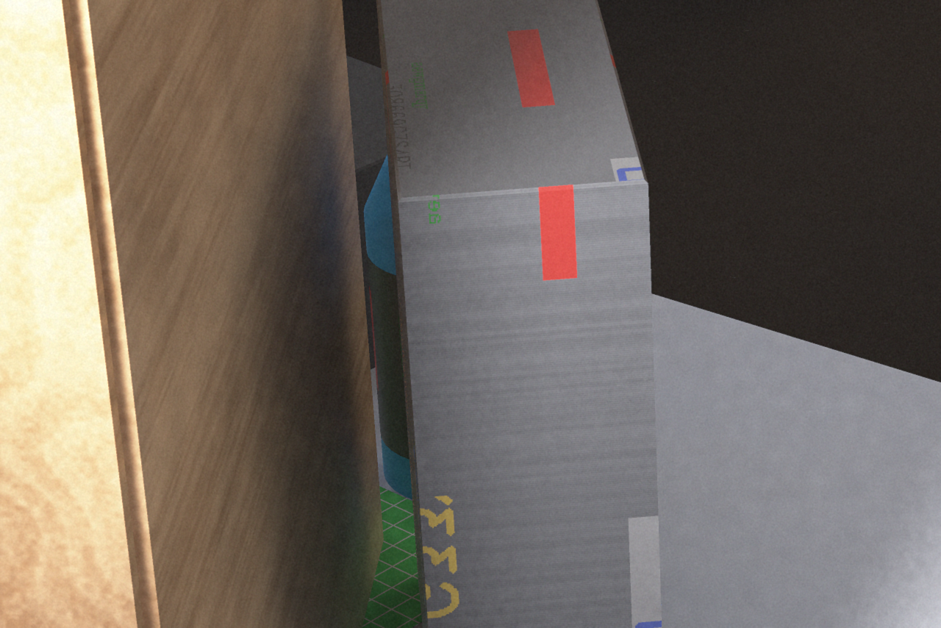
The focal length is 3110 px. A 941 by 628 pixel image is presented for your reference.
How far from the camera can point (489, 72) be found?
2.592 ft

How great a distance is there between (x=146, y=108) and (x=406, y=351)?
0.566 ft

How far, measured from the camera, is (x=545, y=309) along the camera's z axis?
29.12 inches

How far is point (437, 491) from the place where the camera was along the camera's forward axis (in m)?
0.76

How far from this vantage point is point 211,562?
0.71 m

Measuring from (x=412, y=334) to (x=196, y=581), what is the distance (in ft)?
0.28

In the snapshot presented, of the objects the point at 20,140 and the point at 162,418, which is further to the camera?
the point at 162,418

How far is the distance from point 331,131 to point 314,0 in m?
0.04

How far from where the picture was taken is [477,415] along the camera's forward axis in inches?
29.59

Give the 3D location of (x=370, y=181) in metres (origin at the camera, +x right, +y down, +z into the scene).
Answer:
(-0.034, -0.045, 1.061)

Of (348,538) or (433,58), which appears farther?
(348,538)

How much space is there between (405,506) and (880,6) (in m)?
2.96

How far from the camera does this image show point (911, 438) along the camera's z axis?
3.367 feet

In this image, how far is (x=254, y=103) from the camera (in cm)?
76.7

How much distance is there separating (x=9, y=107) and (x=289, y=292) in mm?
222

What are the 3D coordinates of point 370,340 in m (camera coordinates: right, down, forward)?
(-0.035, 0.009, 1.085)

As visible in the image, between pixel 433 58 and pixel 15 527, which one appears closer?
pixel 15 527

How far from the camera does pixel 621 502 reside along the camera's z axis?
76.5 cm

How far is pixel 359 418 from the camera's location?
0.94m

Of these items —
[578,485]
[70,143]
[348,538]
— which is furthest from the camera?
[348,538]

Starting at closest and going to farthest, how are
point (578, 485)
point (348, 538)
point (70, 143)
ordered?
point (70, 143) < point (578, 485) < point (348, 538)

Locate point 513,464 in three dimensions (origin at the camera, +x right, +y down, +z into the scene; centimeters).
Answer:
(1.0, 3.7, 75.8)

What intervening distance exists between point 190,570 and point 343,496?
0.716ft
